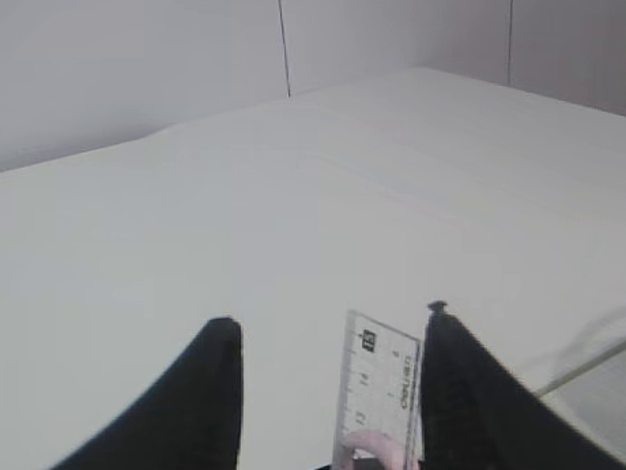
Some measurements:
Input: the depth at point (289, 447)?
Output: Depth: 337 mm.
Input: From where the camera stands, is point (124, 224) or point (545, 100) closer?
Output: point (124, 224)
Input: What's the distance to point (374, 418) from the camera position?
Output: The camera is 164 mm from point (374, 418).
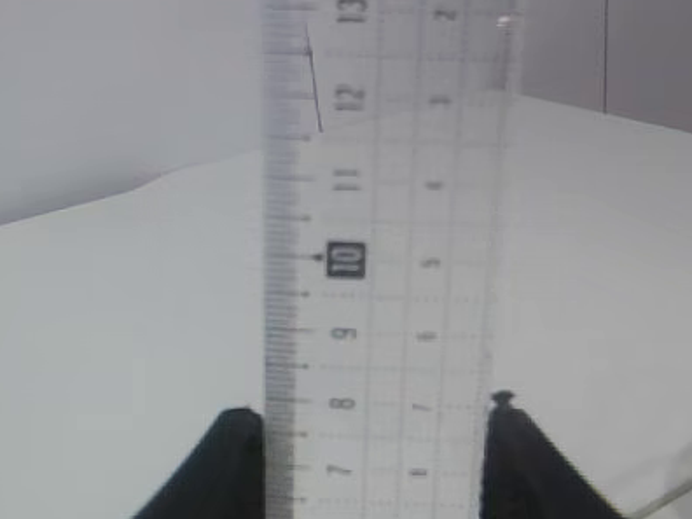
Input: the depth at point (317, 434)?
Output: Depth: 116 mm.
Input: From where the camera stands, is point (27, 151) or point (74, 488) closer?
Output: point (74, 488)
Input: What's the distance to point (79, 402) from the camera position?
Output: The camera is 468 mm from point (79, 402).
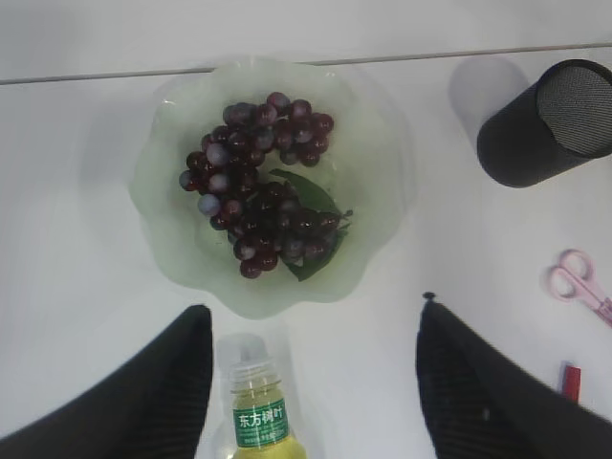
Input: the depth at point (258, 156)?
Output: Depth: 385 mm.
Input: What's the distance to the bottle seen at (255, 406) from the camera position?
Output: The camera is 353 mm from the bottle seen at (255, 406).
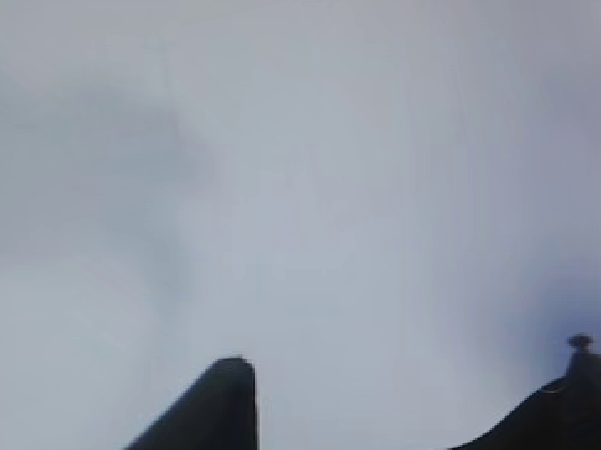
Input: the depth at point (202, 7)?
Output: Depth: 363 mm.
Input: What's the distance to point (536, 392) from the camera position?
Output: The camera is 363 mm from point (536, 392).
